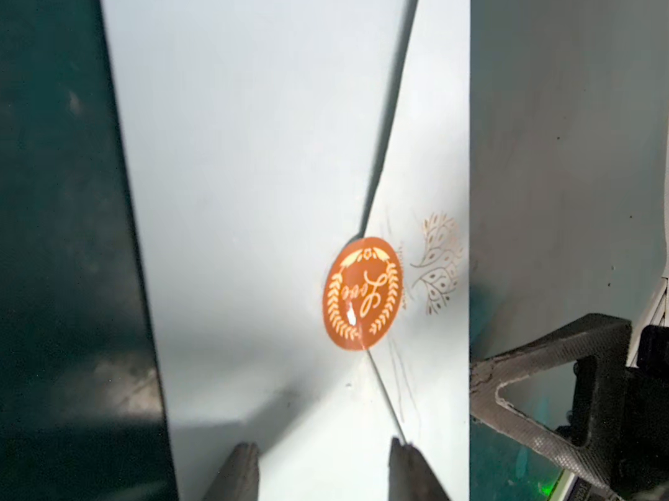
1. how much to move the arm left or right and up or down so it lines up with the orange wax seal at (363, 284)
right: 1.0 cm, up: 2.5 cm
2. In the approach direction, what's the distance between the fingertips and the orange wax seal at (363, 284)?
approximately 3.3 cm
